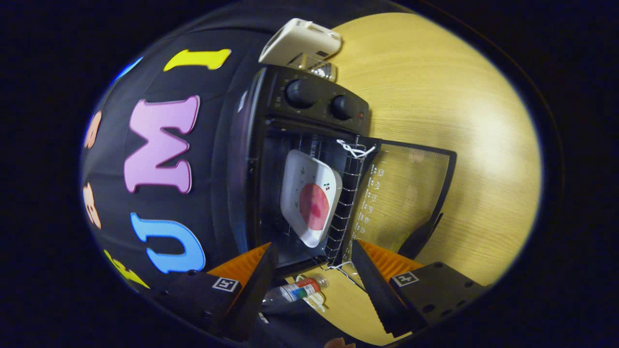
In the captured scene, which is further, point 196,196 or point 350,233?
point 196,196

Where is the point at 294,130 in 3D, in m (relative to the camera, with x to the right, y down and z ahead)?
(-0.021, -0.059, 0.157)

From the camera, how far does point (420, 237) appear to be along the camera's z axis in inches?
6.09

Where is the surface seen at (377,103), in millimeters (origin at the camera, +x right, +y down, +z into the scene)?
(109, -152, 228)

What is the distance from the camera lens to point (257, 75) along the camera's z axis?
0.119 m

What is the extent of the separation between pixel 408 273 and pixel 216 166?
1.820ft

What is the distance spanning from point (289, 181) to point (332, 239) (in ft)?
0.456

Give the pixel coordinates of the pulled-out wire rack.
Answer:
[345, 212]

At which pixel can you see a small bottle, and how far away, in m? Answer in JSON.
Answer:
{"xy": [296, 291], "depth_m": 0.271}

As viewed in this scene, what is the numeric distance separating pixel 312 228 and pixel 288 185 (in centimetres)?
10.4

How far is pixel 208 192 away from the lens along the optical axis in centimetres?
44.7

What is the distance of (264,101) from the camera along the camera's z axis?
0.402ft

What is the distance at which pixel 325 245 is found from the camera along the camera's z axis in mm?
268

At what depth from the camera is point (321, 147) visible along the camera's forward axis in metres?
0.270

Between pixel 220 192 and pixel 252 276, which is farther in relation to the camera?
pixel 220 192

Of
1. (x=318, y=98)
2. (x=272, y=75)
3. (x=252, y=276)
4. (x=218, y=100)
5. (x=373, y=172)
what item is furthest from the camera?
(x=218, y=100)

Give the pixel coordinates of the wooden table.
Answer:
(459, 106)

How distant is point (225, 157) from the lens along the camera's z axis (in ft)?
1.536

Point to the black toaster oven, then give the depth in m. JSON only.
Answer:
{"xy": [309, 106], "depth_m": 0.147}

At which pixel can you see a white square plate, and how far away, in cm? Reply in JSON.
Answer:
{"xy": [297, 193], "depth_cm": 26.4}

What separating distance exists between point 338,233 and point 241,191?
0.571 feet

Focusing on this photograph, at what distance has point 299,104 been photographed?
13.9cm

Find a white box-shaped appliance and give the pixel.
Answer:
(301, 41)
